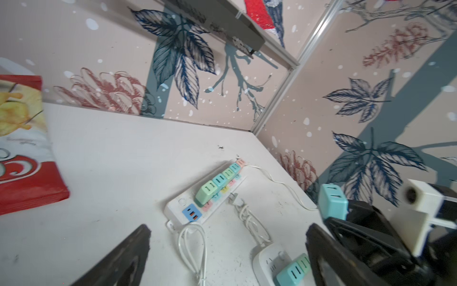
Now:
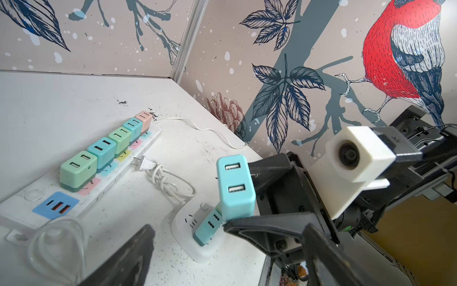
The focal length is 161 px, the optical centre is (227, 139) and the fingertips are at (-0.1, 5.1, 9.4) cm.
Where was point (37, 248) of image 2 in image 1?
[182, 238]
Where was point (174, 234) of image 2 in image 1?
[255, 271]
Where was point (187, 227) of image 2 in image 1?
[268, 269]
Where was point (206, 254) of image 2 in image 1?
out of view
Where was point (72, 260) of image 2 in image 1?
[195, 255]
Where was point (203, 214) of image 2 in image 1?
[281, 263]
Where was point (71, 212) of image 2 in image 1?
[198, 221]
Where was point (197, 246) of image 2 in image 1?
out of view
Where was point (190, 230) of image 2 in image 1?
[271, 273]
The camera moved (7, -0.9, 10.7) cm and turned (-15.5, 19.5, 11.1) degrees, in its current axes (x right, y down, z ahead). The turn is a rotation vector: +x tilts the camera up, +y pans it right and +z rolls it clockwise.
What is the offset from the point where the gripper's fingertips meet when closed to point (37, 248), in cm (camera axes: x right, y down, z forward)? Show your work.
In image 1: (182, 238)
Lens distortion: small
Corrected for the turn = (182, 238) rotated by (15.5, -19.5, -11.1) degrees = (143, 206)
Parallax in x = 143 - 37 = 106 px
Pixels from centre = 143 - 227 = -84 px
Depth = (focal length * move right - pixels from centre * move ahead) / parallax = (161 * 7 - (-84) * 10.7) / 106 = (1127 - (-898.8)) / 106 = 2025.8 / 106 = 19.1 cm
Right of the camera ≈ -22.7 cm
Down from the camera ≈ 12.1 cm
From the fingertips = (right, down, depth) - fingertips = (-22.7, 12.1, 19.1) - (-0.1, 5.1, 9.4) = (-22.6, 7.0, 9.7) cm
Would closing now pinch that exact spot? no
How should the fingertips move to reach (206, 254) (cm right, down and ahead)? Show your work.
In image 1: out of view, so can't triangulate
Estimated depth ≈ 28.1 cm
Right of the camera ≈ -3.7 cm
Down from the camera ≈ 18.8 cm
From the fingertips = (right, down, depth) - fingertips = (-3.7, 18.8, 28.1) - (-0.1, 5.1, 9.4) = (-3.6, 13.7, 18.7) cm
Would closing now pinch that exact spot? no
